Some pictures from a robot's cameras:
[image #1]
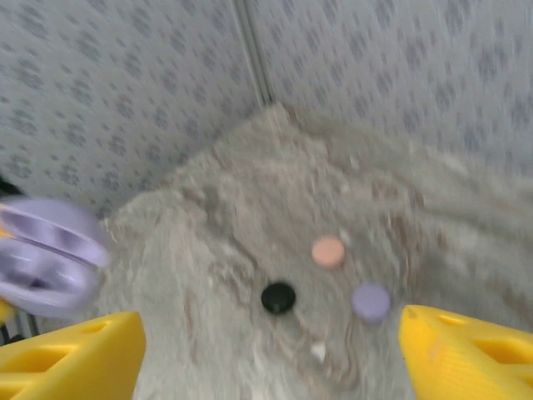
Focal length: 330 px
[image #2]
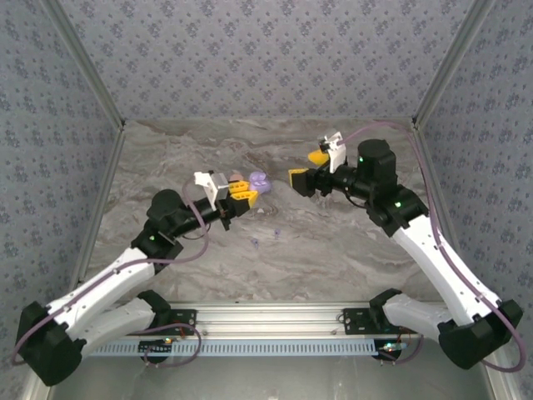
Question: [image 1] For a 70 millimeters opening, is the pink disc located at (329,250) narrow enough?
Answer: yes

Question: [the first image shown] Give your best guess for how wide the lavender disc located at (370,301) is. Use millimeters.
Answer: My estimate is 49 millimeters.

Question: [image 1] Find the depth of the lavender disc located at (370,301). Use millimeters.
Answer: Roughly 412 millimeters.

